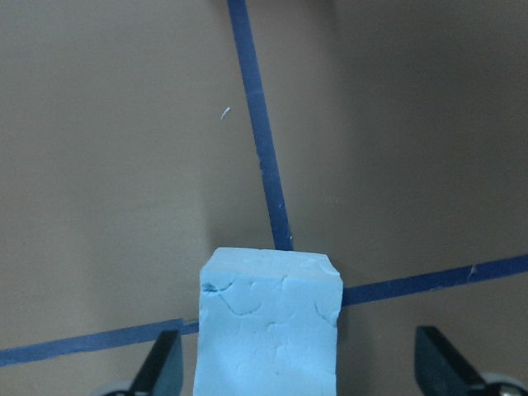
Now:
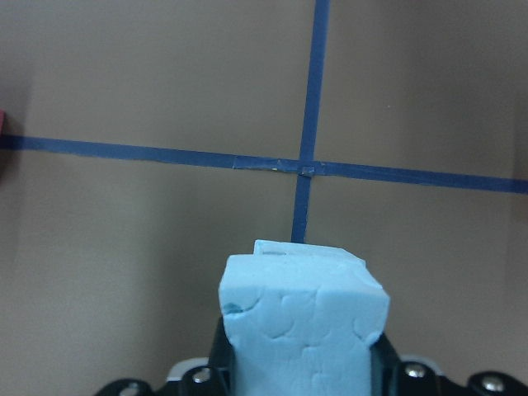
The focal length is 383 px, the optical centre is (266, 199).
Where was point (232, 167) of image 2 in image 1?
out of view
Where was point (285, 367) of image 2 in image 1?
moved
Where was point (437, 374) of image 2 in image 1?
on the gripper
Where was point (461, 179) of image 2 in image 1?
out of view
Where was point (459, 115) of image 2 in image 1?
out of view
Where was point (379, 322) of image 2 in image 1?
moved
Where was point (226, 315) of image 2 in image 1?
moved
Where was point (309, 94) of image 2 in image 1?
out of view
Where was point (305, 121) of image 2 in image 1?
out of view
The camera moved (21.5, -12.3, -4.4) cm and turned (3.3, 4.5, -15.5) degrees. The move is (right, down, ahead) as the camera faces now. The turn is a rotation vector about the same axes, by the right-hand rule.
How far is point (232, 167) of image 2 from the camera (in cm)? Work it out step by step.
Same point in image 1: out of view, so can't triangulate
Estimated depth ≈ 26.5 cm
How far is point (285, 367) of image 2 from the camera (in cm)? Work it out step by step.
Same point in image 1: it moved, so can't triangulate
Estimated depth ≈ 13.5 cm
